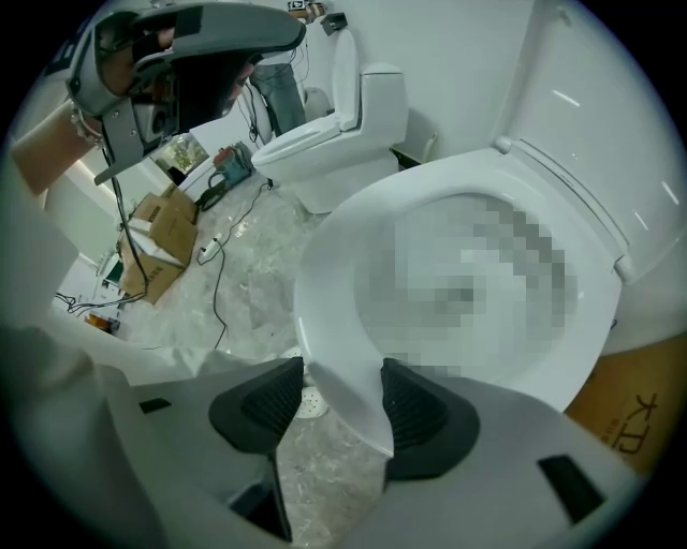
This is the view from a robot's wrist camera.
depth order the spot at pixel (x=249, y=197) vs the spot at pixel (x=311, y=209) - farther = spot at pixel (x=249, y=197)
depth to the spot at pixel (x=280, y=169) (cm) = 61.0
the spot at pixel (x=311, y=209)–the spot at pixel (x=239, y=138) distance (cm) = 181.3
